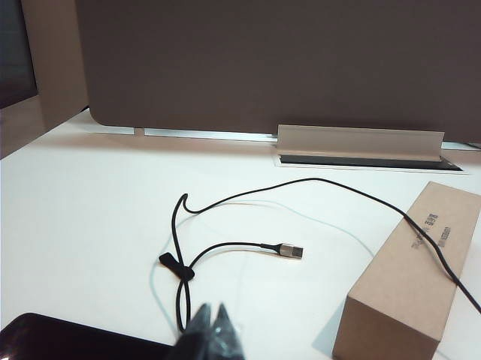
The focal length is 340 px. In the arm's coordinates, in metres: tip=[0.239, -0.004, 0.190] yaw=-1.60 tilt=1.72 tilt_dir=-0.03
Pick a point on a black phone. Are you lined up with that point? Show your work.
Black phone: pixel (35, 337)
Where the gripper would land if lowered straight down: below the picture
Error right in the picture ~ -0.159 m
Error up in the picture ~ 0.139 m
Picture right, in the arm's axes = (cos(yaw), sin(yaw)) = (cos(-1.60), sin(-1.60)) = (-0.029, -1.000)
Picture up, in the arm's axes = (-sin(yaw), cos(yaw)) = (1.000, -0.029)
Move = error right * picture right + error up * picture up = -0.159 * (-0.029, -1.000) + 0.139 * (1.000, -0.029) = (0.144, 0.155) m
Goal = tip + move = (0.239, -0.004) + (0.144, 0.155) = (0.383, 0.151) m
Distance to move = sqrt(0.144**2 + 0.155**2) = 0.212 m
Lined up (within 0.02 m)? 0.212 >= 0.02, so no
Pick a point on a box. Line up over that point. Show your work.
Box: pixel (400, 300)
Where the gripper would land if lowered straight down: below the picture
Error right in the picture ~ 0.127 m
Error up in the picture ~ 0.136 m
Picture right, in the arm's axes = (cos(yaw), sin(yaw)) = (cos(-1.60), sin(-1.60)) = (-0.029, -1.000)
Picture up, in the arm's axes = (-sin(yaw), cos(yaw)) = (1.000, -0.029)
Move = error right * picture right + error up * picture up = 0.127 * (-0.029, -1.000) + 0.136 * (1.000, -0.029) = (0.132, -0.131) m
Goal = tip + move = (0.239, -0.004) + (0.132, -0.131) = (0.371, -0.135) m
Distance to move = sqrt(0.132**2 + (-0.131)**2) = 0.186 m
Already lined up (within 0.02 m)? 0.186 >= 0.02, so no
